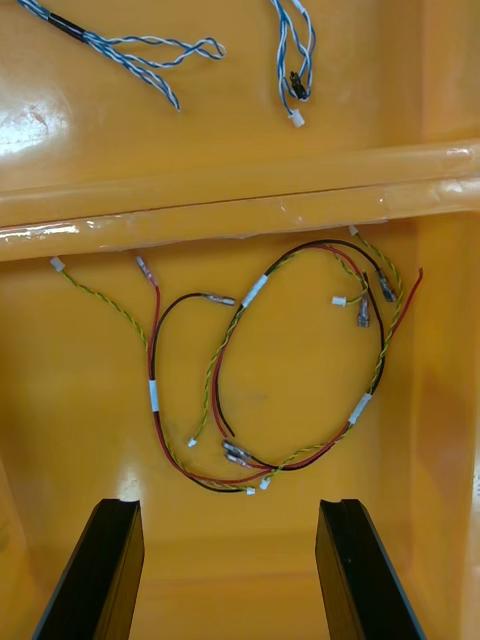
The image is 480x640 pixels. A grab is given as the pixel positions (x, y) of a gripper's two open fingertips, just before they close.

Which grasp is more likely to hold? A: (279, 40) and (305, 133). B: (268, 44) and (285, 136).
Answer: A

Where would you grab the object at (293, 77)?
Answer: [[293, 55], [297, 117]]

